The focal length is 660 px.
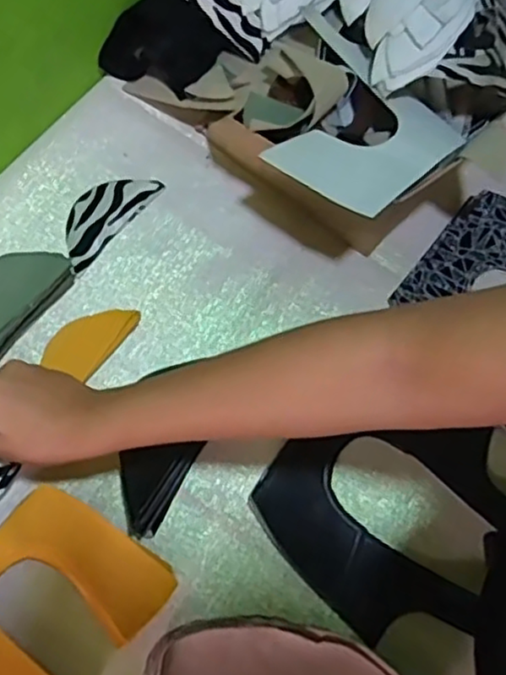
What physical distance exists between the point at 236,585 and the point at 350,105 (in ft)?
1.346

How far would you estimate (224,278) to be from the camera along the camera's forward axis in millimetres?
603

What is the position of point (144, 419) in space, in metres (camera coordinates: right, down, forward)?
(-0.072, 0.051, 0.441)

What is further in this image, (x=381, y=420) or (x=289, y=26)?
(x=289, y=26)

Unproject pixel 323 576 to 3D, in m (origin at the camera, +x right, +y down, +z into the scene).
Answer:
(0.050, 0.175, 0.548)

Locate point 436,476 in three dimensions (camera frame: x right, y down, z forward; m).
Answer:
(0.144, 0.106, 0.579)

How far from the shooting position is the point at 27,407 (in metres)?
0.462

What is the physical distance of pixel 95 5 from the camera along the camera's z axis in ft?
1.958

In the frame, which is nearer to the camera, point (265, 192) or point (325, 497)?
point (325, 497)

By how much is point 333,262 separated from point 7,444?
324 mm

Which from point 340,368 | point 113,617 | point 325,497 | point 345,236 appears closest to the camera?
point 340,368

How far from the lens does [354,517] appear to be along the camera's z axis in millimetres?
570

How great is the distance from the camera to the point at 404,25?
0.539 metres

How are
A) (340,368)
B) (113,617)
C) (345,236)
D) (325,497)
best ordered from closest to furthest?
1. (340,368)
2. (113,617)
3. (325,497)
4. (345,236)

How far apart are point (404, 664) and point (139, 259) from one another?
1.221 ft

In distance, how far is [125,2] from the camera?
2.006 ft

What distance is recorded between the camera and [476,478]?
57.9 centimetres

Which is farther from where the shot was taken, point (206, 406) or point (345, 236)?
point (345, 236)

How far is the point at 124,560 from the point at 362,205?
315mm

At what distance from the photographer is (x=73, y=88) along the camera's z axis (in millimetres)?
637

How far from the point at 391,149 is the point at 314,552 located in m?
0.320

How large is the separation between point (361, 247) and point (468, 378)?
0.290 metres

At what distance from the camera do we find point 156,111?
2.109ft
